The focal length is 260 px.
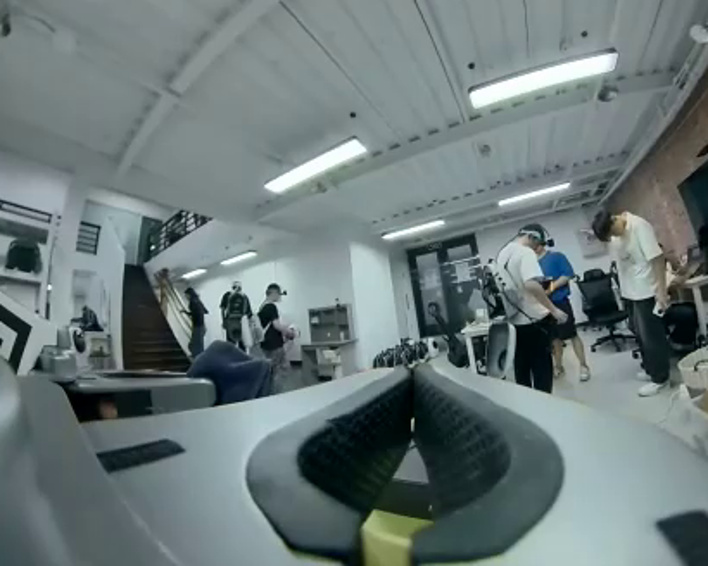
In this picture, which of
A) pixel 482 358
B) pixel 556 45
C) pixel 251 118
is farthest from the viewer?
pixel 482 358

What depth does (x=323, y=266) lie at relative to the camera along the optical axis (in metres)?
5.007

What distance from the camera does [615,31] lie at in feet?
2.784

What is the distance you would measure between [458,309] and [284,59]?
487.7cm

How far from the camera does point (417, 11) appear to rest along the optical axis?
47.83 inches

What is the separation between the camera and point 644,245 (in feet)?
4.013

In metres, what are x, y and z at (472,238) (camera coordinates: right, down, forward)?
(2.443, -0.884, 5.018)

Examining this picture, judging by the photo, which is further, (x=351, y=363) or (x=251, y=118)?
(x=351, y=363)

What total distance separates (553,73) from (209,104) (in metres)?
2.972

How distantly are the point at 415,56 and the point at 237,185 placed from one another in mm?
2906

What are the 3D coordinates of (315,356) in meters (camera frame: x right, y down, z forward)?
(-0.714, 1.320, 4.829)

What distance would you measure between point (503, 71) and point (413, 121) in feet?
3.509

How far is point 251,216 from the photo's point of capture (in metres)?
4.244

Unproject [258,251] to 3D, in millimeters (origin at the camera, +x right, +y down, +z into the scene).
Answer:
(-2145, -668, 5857)

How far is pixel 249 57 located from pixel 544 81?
2.351m

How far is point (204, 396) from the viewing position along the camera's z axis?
19.0cm

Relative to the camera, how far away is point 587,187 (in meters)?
3.660

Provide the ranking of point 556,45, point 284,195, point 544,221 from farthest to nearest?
point 544,221, point 284,195, point 556,45

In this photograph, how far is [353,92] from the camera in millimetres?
2030

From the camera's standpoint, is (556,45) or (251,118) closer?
(556,45)

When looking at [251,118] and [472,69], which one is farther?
[251,118]

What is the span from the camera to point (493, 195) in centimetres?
411.8

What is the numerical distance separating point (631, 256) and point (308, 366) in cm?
491.9
